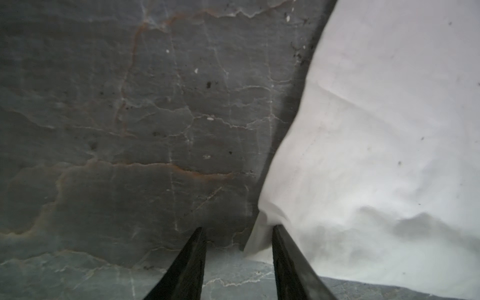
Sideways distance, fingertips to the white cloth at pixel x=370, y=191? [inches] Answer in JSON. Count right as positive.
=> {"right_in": 3.2}
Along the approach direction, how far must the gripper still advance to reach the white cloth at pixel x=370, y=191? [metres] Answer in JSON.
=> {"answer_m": 0.017}
